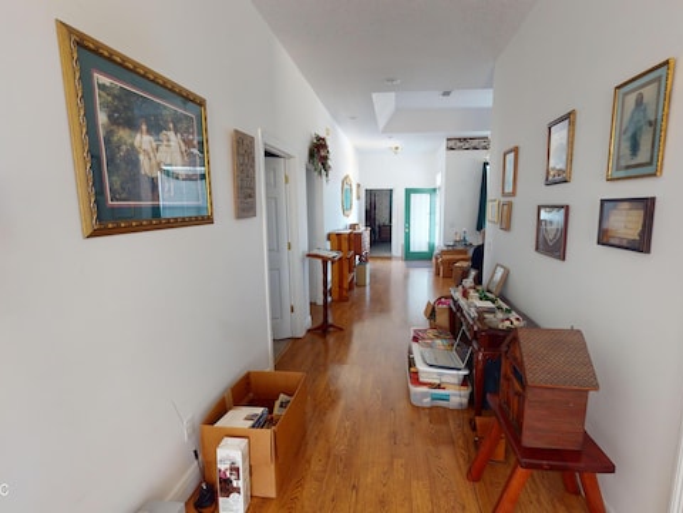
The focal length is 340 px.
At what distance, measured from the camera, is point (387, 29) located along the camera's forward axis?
2.67 meters

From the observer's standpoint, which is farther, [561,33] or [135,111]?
[561,33]

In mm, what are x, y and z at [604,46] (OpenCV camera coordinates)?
(1237, -983, 1535)

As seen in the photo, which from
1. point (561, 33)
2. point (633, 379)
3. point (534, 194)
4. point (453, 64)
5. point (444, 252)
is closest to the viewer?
point (633, 379)

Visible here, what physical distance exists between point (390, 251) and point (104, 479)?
9784 mm

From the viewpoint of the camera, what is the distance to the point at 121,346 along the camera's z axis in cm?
138

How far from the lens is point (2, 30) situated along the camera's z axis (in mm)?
969

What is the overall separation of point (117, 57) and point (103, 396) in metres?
1.25

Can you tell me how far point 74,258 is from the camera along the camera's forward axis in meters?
1.18

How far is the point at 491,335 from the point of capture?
2095 mm

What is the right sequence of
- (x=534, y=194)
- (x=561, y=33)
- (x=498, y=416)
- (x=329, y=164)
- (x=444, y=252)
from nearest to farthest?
(x=498, y=416)
(x=561, y=33)
(x=534, y=194)
(x=329, y=164)
(x=444, y=252)

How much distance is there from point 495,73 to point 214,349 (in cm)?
346

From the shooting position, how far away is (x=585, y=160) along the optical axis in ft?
5.50

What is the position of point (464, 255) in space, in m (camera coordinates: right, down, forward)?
(2.62, -0.01, 7.03)

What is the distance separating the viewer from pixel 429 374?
255 centimetres

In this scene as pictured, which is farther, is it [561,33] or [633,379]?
[561,33]

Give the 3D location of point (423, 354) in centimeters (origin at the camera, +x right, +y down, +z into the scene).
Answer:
(67, 78, 269)

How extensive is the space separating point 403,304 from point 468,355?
2.63 meters

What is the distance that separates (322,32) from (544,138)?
1.90m

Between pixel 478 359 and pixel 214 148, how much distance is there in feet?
6.85

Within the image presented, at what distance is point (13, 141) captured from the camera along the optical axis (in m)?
1.00

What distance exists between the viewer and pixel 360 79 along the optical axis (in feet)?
12.4

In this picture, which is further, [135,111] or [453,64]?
[453,64]
